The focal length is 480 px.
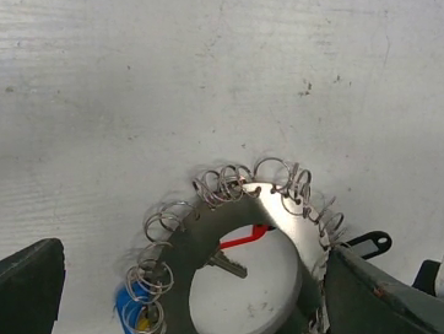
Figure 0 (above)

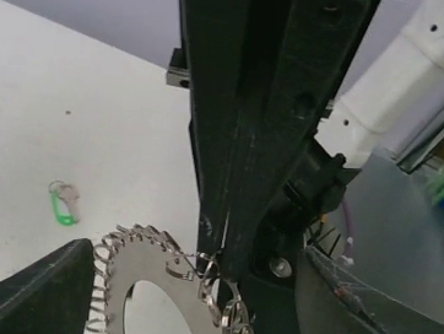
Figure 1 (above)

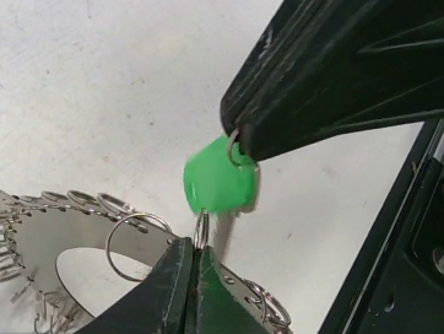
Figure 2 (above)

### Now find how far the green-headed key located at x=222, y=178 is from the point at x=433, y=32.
Looks like 6.6 centimeters.

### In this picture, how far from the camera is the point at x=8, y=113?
About 31.3 centimeters from the camera.

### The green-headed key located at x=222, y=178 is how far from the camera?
Depth: 13.8 centimeters.

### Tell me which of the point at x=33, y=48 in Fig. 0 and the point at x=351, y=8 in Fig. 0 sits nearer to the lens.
Should be the point at x=33, y=48 in Fig. 0.

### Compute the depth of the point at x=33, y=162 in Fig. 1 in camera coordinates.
The point at x=33, y=162 in Fig. 1 sits about 55.1 centimeters away.

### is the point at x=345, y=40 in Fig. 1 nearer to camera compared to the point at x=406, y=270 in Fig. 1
yes

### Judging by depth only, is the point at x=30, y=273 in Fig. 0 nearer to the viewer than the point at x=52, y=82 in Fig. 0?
yes

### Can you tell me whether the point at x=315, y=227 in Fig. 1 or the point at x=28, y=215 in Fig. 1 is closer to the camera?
The point at x=28, y=215 in Fig. 1 is nearer the lens.

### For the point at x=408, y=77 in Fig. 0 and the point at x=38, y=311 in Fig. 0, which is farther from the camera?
I'd go with the point at x=408, y=77 in Fig. 0.

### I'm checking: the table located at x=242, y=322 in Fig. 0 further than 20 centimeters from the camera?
yes

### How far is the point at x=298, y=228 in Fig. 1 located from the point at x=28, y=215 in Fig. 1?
About 32.5 centimeters, straight-line.

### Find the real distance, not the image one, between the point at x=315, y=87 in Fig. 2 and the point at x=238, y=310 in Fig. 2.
That's roughly 5.9 centimeters.

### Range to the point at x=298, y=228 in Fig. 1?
The depth is 61.7 centimeters.

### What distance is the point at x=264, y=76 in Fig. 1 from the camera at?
Looks like 17.7 centimeters.

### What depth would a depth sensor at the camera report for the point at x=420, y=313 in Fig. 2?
It's 39.4 centimeters away.

